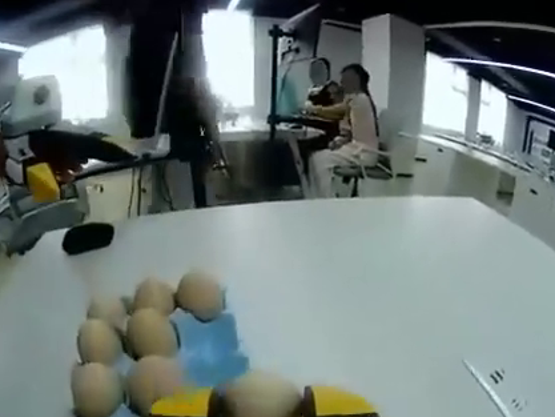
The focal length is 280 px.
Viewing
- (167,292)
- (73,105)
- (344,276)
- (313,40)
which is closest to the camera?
(167,292)

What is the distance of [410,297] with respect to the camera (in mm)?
311

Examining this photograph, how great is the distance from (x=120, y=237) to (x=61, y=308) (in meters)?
0.190

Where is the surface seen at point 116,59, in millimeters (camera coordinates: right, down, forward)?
(-2383, -2442, 3373)

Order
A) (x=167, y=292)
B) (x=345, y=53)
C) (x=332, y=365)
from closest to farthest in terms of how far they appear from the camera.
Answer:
1. (x=332, y=365)
2. (x=167, y=292)
3. (x=345, y=53)

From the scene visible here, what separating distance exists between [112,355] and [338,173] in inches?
78.50

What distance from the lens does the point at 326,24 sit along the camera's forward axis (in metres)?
3.993

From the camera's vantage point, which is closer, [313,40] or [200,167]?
[200,167]

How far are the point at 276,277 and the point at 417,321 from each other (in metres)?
0.182

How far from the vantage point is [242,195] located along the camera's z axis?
7.713ft

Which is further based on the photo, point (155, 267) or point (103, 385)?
point (155, 267)

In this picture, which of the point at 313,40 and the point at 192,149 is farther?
the point at 313,40

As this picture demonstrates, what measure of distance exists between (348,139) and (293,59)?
0.855 meters

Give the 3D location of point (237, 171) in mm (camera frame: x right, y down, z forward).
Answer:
(-324, -312, 2288)

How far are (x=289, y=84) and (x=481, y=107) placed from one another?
569.2 cm

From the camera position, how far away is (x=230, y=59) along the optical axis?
386.4 cm

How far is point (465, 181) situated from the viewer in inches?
100.07

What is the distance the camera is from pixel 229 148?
2232 mm

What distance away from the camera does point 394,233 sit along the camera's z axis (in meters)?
0.478

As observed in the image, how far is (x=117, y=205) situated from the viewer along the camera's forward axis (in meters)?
2.549

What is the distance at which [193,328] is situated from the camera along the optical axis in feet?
0.715

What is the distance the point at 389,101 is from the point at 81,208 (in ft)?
12.650

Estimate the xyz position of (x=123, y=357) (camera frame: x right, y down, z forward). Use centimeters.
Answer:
(-11.8, 11.0, 16.7)
